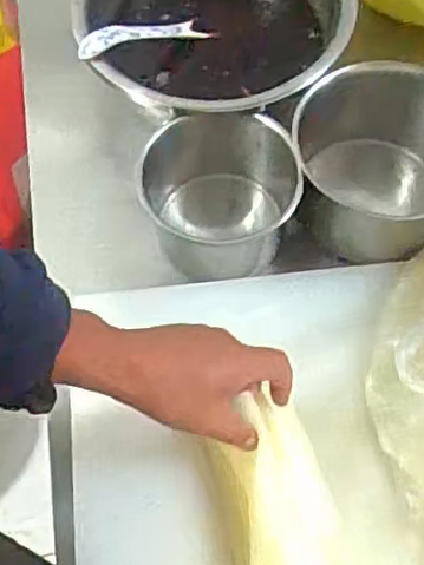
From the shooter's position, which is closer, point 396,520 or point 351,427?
point 396,520

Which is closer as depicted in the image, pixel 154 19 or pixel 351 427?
pixel 351 427

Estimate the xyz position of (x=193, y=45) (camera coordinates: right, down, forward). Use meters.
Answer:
(-0.019, -0.236, 0.736)

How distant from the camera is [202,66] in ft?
2.38

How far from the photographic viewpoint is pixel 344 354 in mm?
631

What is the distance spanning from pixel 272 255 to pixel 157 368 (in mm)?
225

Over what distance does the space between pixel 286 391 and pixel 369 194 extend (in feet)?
0.76

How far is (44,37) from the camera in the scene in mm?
1027

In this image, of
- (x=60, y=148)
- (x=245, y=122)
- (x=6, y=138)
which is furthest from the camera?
(x=6, y=138)

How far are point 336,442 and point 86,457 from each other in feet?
0.70

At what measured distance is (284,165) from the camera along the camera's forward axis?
26.59 inches

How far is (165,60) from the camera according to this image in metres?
0.71

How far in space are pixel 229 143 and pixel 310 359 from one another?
20.7 cm

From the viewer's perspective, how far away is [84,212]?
861 mm

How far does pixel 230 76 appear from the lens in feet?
2.37

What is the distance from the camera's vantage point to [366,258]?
676mm

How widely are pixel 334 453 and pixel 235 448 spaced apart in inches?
3.91

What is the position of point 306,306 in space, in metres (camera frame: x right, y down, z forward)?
(0.081, 0.020, 0.643)

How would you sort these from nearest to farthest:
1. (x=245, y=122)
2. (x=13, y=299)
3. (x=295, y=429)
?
(x=13, y=299) < (x=295, y=429) < (x=245, y=122)

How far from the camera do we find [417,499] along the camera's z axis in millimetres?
528

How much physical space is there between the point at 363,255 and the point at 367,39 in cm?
27.8

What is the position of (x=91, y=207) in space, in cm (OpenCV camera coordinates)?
(-13.9, -8.7, 85.7)

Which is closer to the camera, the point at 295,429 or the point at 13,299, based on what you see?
the point at 13,299
